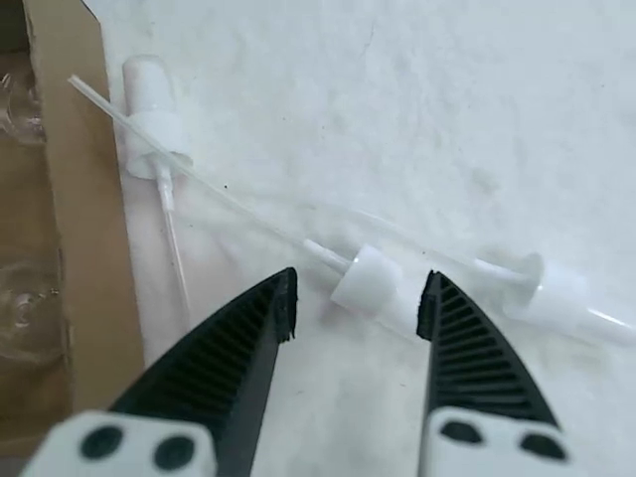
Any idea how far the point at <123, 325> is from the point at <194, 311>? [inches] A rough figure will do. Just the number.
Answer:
1
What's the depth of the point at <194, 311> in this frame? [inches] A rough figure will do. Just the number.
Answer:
7
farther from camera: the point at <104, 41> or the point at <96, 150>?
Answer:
point at <104, 41>
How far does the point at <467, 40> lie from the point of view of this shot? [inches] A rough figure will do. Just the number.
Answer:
8
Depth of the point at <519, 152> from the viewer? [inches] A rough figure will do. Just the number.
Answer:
7
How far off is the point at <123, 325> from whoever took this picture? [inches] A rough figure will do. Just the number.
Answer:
6
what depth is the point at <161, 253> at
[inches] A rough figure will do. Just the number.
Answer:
7
